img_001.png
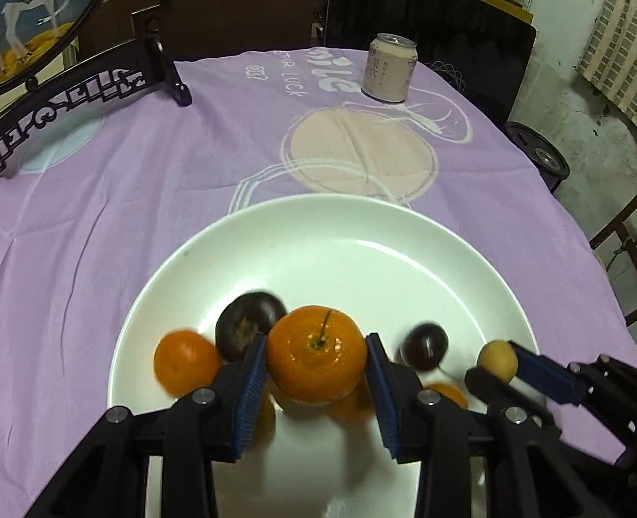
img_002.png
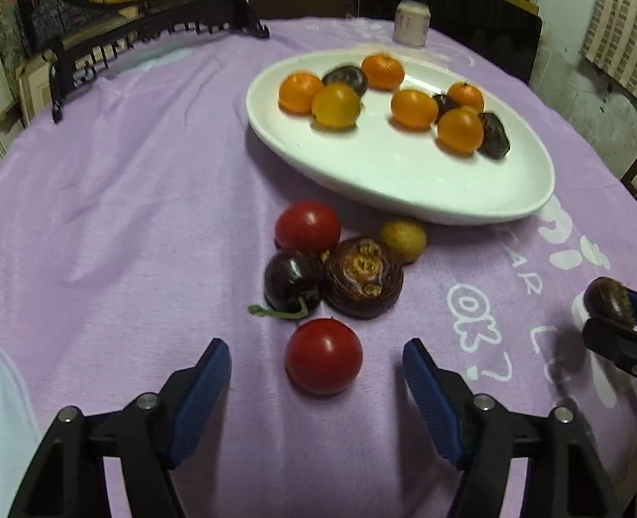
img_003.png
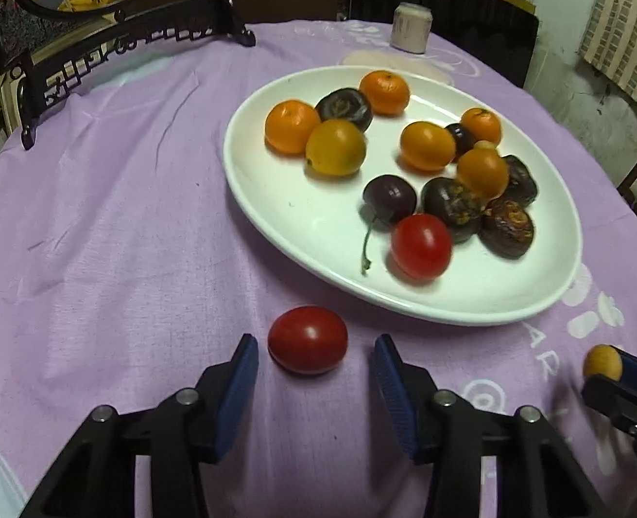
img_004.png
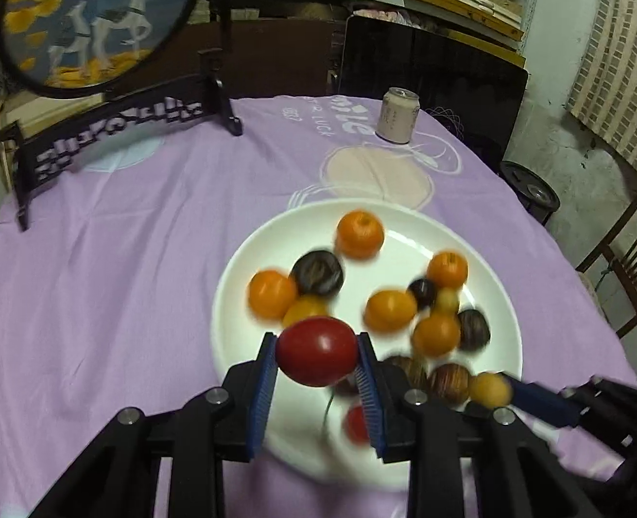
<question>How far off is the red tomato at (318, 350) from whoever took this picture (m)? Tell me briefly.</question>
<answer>It's 0.104 m away.</answer>
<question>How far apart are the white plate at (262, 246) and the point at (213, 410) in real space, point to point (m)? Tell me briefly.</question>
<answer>It comes to 0.188 m.</answer>
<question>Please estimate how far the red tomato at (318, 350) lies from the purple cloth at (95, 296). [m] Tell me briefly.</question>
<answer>roughly 0.236 m</answer>
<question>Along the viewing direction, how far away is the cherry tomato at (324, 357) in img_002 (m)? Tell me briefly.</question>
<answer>It's about 0.103 m away.</answer>
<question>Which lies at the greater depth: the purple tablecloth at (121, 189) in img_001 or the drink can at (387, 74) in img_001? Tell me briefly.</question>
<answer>The more distant is the drink can.</answer>
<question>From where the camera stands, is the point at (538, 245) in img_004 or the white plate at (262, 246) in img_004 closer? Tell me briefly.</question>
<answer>The white plate at (262, 246) in img_004 is nearer the lens.</answer>
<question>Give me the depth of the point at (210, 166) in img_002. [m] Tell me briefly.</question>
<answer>Roughly 0.195 m.</answer>
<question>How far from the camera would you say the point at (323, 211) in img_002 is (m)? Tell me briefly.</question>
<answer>Depth: 0.146 m.</answer>
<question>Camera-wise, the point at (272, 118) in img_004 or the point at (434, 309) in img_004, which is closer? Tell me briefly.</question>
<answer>The closer one is the point at (434, 309) in img_004.</answer>
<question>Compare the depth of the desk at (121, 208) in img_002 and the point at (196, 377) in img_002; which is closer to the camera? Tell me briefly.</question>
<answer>Should be the point at (196, 377) in img_002.</answer>
